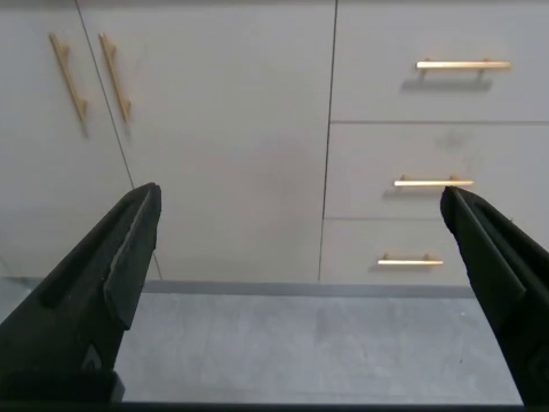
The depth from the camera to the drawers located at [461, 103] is 59.8 cm.
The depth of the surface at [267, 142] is 65.8 cm.
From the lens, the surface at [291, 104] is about 61.3 cm away.
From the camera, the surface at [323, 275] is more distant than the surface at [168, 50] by 27.8 cm.
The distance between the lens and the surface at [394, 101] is 59.9 cm.
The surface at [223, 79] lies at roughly 59.6 cm from the camera.
